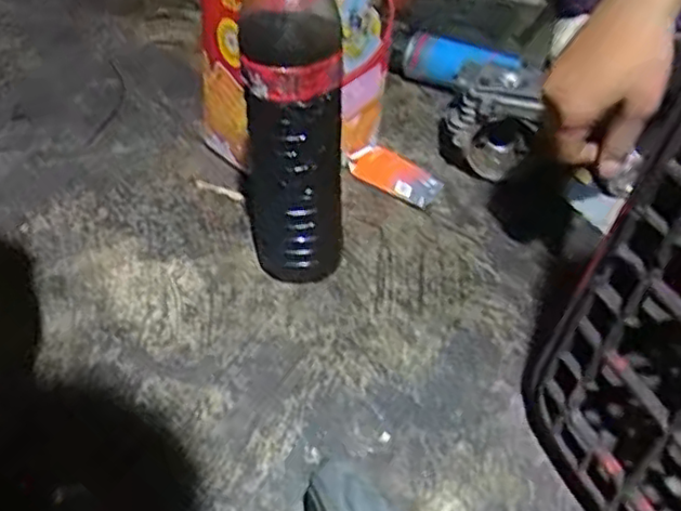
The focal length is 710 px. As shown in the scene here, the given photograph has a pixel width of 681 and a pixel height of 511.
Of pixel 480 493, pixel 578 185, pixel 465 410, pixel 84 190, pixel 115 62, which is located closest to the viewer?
pixel 480 493

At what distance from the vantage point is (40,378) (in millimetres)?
561

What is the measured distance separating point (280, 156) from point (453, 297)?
21.7 centimetres

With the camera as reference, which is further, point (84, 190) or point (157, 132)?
point (157, 132)

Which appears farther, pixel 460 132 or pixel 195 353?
pixel 460 132

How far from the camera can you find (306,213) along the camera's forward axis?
2.053ft

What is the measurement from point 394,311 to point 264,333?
0.120 meters

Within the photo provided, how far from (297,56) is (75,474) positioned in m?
0.345

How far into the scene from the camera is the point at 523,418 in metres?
0.562

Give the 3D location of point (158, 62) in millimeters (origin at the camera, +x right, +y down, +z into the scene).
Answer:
(-269, -286, 1045)

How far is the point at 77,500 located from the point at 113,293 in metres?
0.226

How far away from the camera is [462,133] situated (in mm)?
825

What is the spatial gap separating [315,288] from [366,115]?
0.846 ft

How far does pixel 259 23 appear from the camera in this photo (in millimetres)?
565

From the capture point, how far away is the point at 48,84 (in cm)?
93.2

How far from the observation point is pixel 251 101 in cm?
58.6

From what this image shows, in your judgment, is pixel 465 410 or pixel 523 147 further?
pixel 523 147

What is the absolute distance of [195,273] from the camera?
679 millimetres

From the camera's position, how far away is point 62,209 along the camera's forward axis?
0.731 metres

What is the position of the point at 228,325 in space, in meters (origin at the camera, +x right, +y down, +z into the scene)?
(-0.099, 0.062, 0.627)

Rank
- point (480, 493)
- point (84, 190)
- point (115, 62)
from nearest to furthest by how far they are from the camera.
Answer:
point (480, 493) < point (84, 190) < point (115, 62)

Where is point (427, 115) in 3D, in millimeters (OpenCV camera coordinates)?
(119, -192, 966)

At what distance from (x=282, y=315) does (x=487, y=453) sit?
0.714 feet
